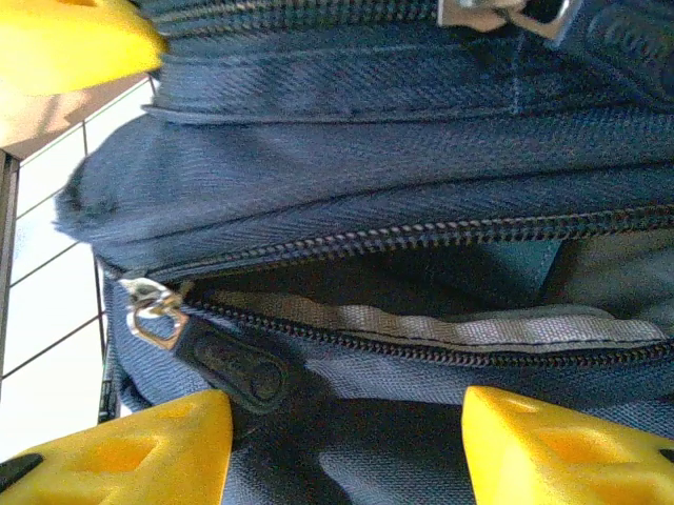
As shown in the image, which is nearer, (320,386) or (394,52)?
(394,52)

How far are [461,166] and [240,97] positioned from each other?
0.123 ft

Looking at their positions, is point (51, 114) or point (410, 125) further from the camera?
point (51, 114)

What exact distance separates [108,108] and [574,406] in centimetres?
56.8

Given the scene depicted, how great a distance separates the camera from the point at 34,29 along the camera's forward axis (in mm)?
74

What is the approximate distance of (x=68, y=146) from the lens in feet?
1.616

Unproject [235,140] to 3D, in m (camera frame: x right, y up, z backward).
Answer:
(-0.017, 0.020, -0.070)

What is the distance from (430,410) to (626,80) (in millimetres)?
80

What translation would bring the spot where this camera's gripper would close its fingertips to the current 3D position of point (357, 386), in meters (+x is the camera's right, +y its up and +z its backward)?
(0.003, 0.004, -0.003)

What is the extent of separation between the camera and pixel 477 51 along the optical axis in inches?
2.53

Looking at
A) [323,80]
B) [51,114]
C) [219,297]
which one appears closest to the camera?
[323,80]

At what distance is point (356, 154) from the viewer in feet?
0.216

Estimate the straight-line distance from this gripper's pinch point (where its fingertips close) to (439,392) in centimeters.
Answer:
2.2

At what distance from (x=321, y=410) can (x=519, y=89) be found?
83 millimetres

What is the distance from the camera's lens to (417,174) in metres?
0.065

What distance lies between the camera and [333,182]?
65mm

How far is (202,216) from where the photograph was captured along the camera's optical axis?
0.070 meters

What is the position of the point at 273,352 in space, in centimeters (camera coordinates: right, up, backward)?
(-1.4, -2.1, -9.0)

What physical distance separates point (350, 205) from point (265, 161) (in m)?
0.015

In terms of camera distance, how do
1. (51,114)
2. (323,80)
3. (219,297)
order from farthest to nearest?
(51,114)
(219,297)
(323,80)

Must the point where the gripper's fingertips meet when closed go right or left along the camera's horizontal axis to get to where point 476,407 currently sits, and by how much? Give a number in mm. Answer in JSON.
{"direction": "right", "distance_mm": 26}

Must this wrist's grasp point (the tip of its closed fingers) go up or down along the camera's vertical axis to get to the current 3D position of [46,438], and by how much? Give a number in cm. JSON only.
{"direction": "down", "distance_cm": 9.3}

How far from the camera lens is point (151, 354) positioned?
9.8 cm

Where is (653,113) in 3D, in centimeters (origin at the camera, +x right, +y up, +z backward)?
(5.0, 2.3, -6.5)

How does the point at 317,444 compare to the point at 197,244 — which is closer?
the point at 197,244

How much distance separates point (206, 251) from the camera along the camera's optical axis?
0.239 feet

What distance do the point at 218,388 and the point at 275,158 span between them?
5.0 cm
